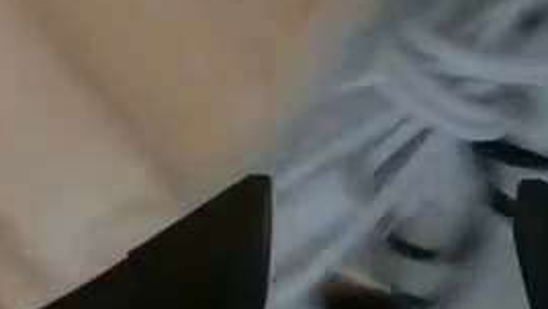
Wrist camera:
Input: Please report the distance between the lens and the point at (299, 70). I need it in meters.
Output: 0.228 m
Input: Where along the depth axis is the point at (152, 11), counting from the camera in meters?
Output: 0.227 m
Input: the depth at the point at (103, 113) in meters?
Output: 0.261 m
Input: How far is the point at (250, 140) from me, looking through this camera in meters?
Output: 0.252 m
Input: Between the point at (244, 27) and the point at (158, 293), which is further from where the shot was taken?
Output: the point at (244, 27)
